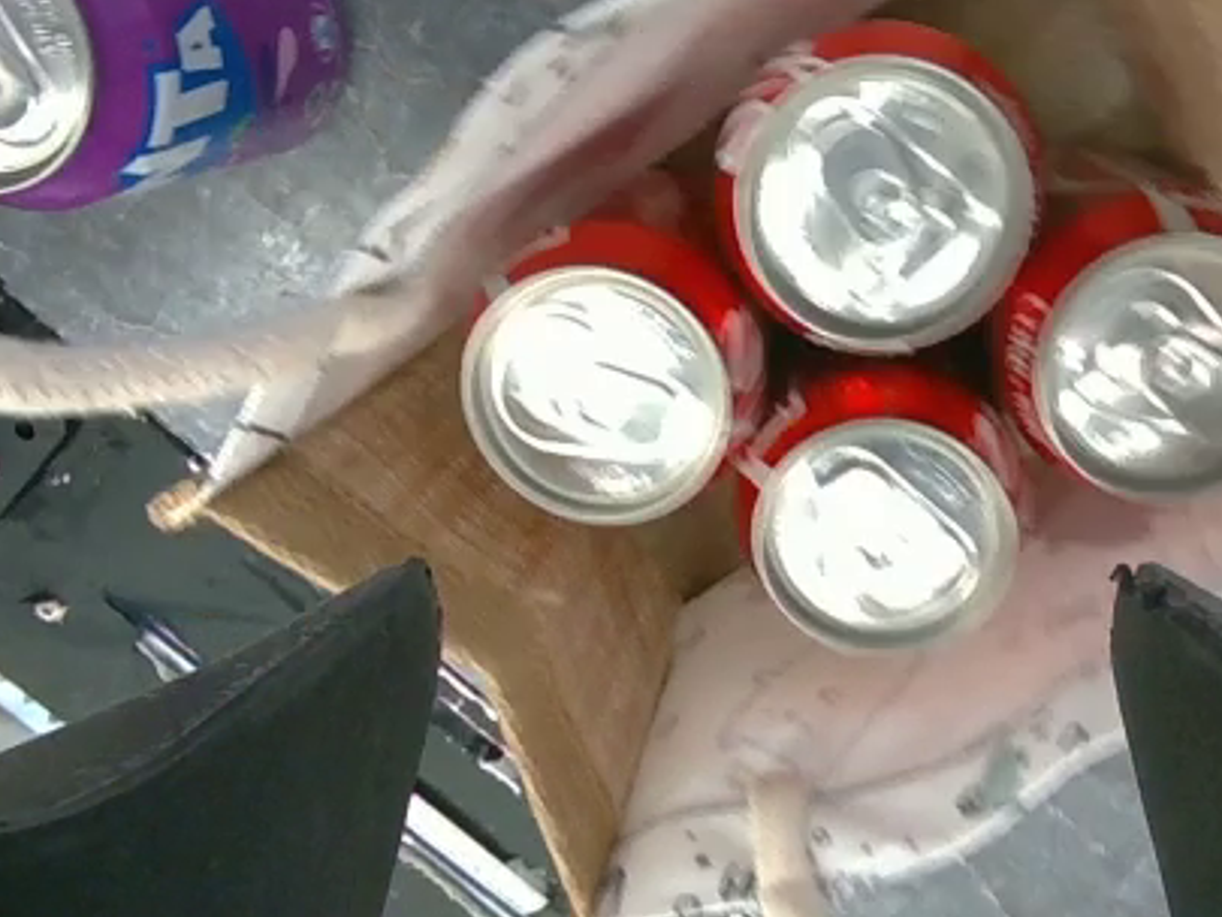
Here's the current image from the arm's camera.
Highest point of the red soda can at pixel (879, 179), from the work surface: 116 mm.
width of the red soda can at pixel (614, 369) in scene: 62 mm.
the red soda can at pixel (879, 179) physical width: 59 mm.
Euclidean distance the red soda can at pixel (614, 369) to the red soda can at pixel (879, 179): 64 mm.
